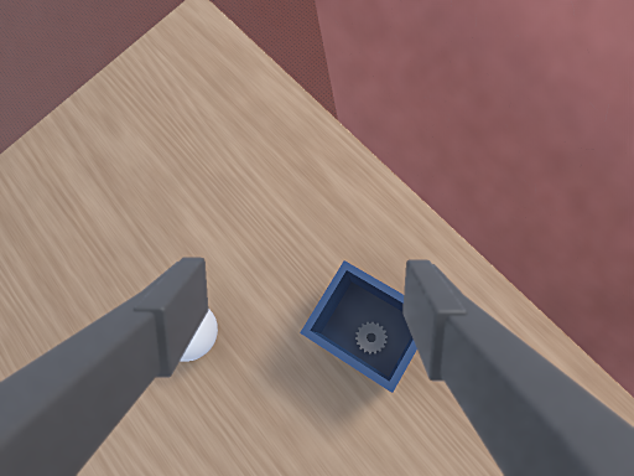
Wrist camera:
the gear vert. offset from the gripper's centerline, wrist cam:
7.2 inches down
gripper lateral delta to the bin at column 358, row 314:
1.8 inches right
the point at column 191, row 251 fingertip range:
17.1 inches
the gear distance along gripper axis:
11.7 inches
Cam-frame end effector up/down to face the bin:
Down
